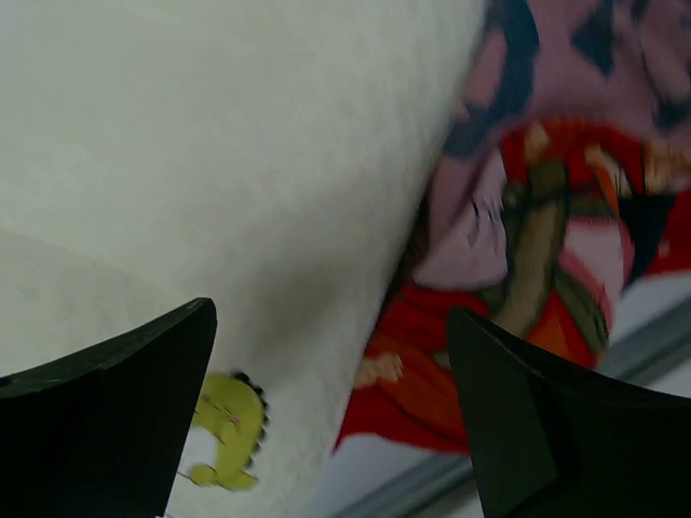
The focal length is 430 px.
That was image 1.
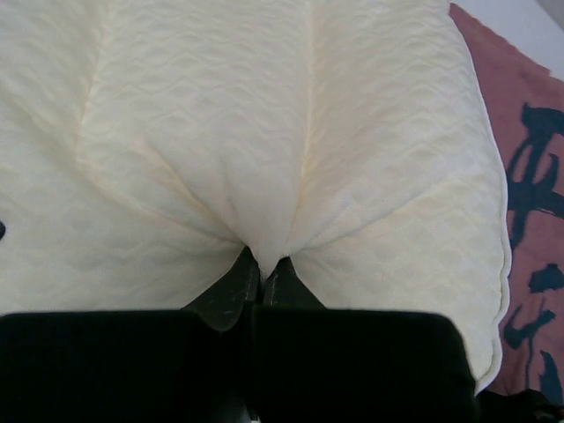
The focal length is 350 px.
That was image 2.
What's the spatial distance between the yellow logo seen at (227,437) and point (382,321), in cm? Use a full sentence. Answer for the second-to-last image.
As the crow flies, the yellow logo seen at (227,437) to point (382,321) is 9.8 cm.
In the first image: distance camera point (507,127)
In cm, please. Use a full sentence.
In camera coordinates, point (507,127) has a depth of 23.6 cm.
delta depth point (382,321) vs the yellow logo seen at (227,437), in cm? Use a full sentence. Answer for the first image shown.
Along the optical axis, point (382,321) is offset behind the yellow logo seen at (227,437) by 3.6 cm.
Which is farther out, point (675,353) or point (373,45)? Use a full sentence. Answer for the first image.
When point (675,353) and point (373,45) are compared by camera distance, the farther is point (675,353).
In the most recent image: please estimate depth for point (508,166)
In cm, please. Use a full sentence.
The camera is separated from point (508,166) by 47.7 cm.
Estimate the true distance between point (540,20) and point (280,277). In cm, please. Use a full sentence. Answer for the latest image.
The vector from point (540,20) to point (280,277) has a length of 59.8 cm.
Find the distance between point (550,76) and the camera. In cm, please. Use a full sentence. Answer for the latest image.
The distance between the lens and point (550,76) is 49.4 cm.
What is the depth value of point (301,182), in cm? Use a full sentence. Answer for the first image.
Point (301,182) lies at roughly 19.8 cm from the camera.
